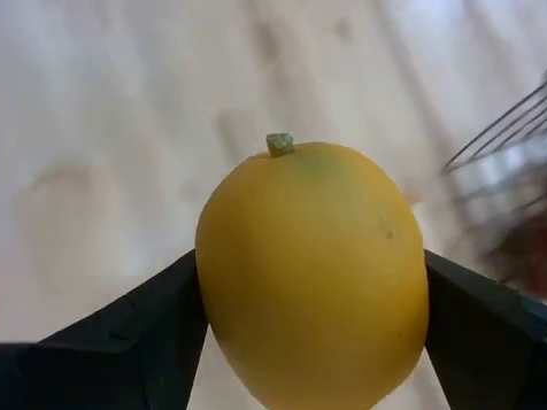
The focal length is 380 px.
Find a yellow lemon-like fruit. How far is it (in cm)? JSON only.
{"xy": [311, 276], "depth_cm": 7.4}
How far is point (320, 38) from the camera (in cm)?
29.9
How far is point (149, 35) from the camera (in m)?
0.266
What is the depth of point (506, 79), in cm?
33.9
